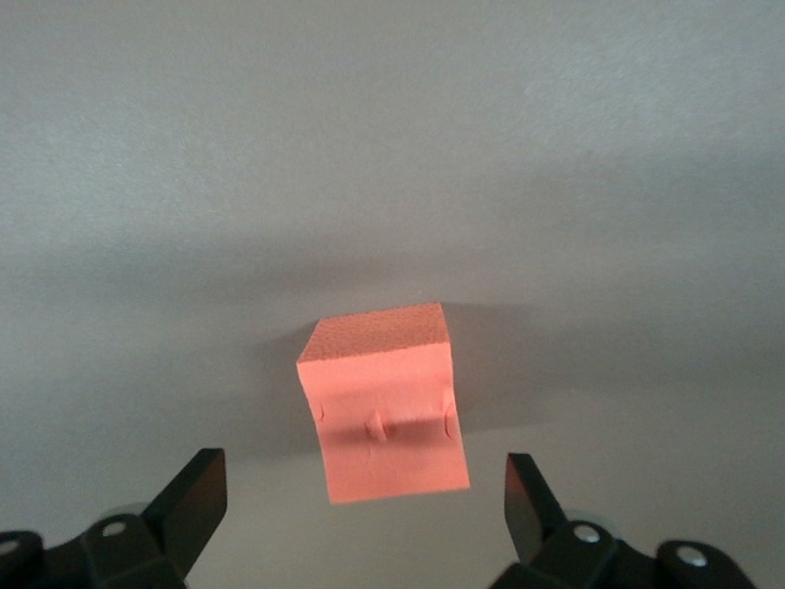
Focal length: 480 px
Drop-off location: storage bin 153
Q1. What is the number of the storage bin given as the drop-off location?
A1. The drop-off location is storage bin 153.

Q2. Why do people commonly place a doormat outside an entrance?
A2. A doormat allows people to wipe dirt and moisture from their shoes before entering.

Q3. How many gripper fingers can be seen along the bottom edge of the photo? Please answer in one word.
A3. Two

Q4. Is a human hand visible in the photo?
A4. No, it is not.

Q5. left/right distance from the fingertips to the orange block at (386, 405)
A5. Right: 0.7 cm

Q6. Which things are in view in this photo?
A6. A coral-coloured block on a plain grey surface and two black gripper fingers are in view.

